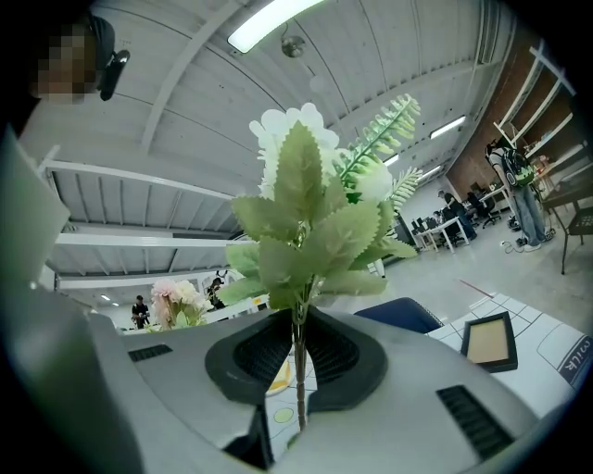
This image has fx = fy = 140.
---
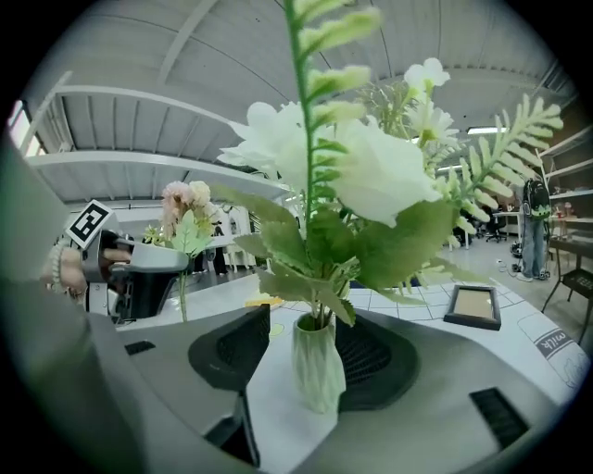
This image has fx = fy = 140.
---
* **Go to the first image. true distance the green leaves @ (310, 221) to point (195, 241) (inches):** 34
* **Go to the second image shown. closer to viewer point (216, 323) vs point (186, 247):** point (216, 323)
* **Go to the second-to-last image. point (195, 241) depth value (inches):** 28
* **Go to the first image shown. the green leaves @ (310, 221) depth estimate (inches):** 3
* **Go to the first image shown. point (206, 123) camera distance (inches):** 45
